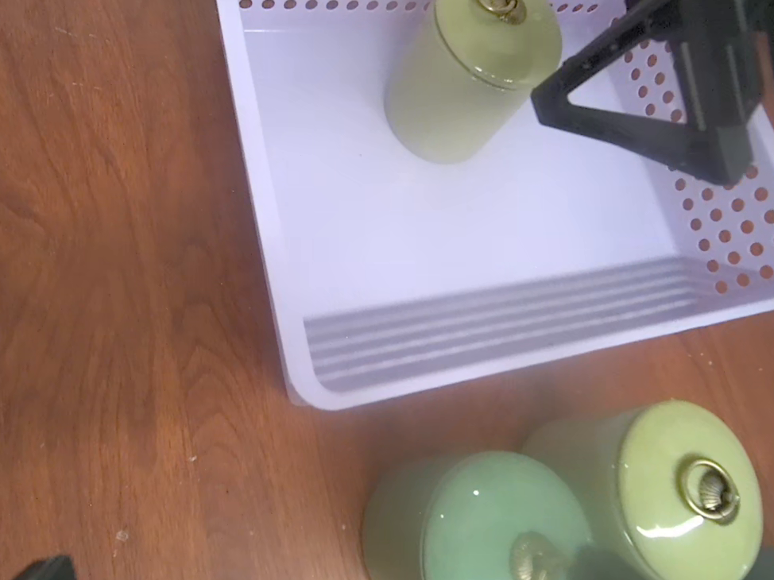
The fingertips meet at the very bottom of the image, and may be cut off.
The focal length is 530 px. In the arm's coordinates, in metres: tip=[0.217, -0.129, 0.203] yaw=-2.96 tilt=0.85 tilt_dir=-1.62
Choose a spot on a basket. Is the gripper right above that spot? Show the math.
Basket: at (548, 250)
Spot straight below the gripper: (233, 510)
Gap right in the image ≈ 0.206 m
Gap up in the image ≈ 0.150 m
Image right, in the arm's axes = (cos(yaw), sin(yaw)) = (cos(-2.96), sin(-2.96)) = (-0.984, -0.181)
Image up, in the arm's axes = (-sin(yaw), cos(yaw)) = (0.181, -0.984)
Move = gap right × image right + gap up × image up = 0.206 × (-0.984, -0.181) + 0.150 × (0.181, -0.984) = (-0.176, -0.185) m
New position = tip + move = (0.217, -0.129) + (-0.176, -0.185) = (0.041, -0.314) m
Length of the move = √((-0.176)² + (-0.185)²) = 0.255 m
Lined up (within 0.02 m)? 0.255 ≥ 0.02, so no
